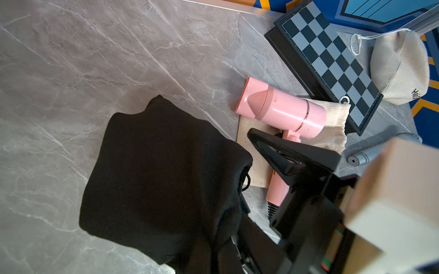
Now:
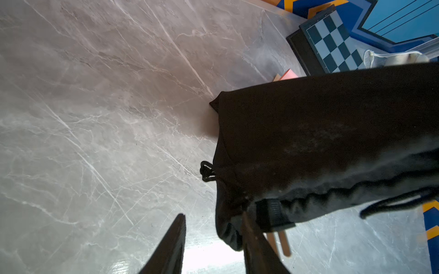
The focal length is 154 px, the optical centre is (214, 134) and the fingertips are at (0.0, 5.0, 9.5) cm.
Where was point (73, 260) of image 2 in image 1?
[74, 264]
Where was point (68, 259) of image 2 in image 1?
[70, 264]
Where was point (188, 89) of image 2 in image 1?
[169, 98]
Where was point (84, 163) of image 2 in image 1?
[78, 176]
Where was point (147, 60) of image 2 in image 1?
[129, 76]
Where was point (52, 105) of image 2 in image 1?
[46, 128]
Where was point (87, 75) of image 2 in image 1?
[75, 97]
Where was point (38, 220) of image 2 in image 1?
[41, 230]
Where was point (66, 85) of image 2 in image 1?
[58, 109]
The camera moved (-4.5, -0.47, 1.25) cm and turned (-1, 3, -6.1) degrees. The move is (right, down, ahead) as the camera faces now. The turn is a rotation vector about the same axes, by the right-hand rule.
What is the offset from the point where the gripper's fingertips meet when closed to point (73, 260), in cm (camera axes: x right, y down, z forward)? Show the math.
In image 1: (74, 264)
Lens distortion: small
Without the rotation = (74, 264) rotated by (1, -3, 6.1) degrees = (47, 250)
Shift in x = 47 − 73 = -26 px
Pixels from centre = 47 − 214 = -167 px
Depth = (focal length × move right − pixels from centre × move ahead) / shift = (154 × (-4.5) − (-167) × 1.25) / (-26) = (-693 − (-208.75)) / (-26) = -484.25 / (-26) = 18.6 cm
Right of the camera ≈ -17.2 cm
Down from the camera ≈ 14.3 cm
From the fingertips = (right, down, depth) − fingertips = (-17.2, 14.3, 18.6) − (0.0, 5.0, 9.5) = (-17.2, 9.3, 9.1) cm
Is that point where the fingertips would close? no
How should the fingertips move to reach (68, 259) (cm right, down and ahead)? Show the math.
In image 1: (70, 264)
Lens distortion: small
Without the rotation = (70, 264) rotated by (1, -3, 6.1) degrees = (43, 249)
Shift in x = 43 − 68 = -25 px
Pixels from centre = 43 − 214 = -171 px
Depth = (focal length × move right − pixels from centre × move ahead) / shift = (154 × (-4.5) − (-171) × 1.25) / (-25) = (-693 − (-213.75)) / (-25) = -479.25 / (-25) = 19.2 cm
Right of the camera ≈ -18.3 cm
Down from the camera ≈ 14.7 cm
From the fingertips = (right, down, depth) − fingertips = (-18.3, 14.7, 19.2) − (0.0, 5.0, 9.5) = (-18.3, 9.7, 9.7) cm
Is that point where the fingertips would close? no
